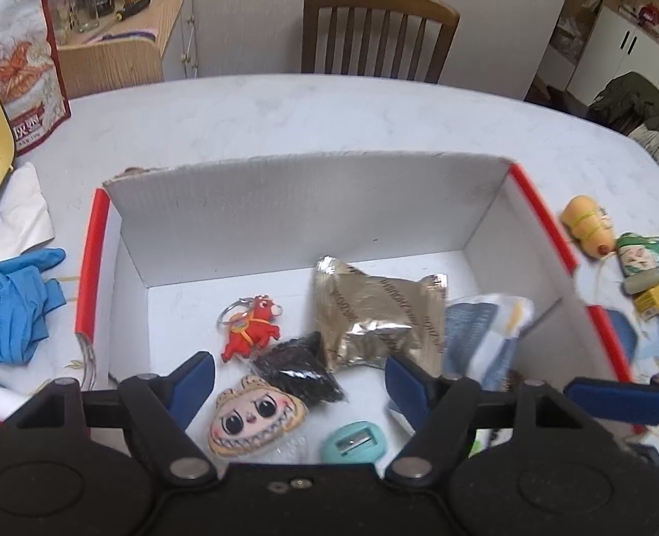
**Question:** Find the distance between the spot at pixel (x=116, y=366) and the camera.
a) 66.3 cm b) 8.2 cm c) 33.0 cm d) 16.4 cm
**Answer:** d

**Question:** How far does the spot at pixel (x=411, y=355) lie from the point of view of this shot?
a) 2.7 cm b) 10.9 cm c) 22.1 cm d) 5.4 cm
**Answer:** c

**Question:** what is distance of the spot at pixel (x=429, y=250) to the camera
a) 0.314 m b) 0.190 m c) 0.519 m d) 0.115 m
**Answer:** a

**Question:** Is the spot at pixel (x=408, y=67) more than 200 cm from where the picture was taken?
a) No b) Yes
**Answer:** a

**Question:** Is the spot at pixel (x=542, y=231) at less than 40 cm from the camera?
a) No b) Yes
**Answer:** b

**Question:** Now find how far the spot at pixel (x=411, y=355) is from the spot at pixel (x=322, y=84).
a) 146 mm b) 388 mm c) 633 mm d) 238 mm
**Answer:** b

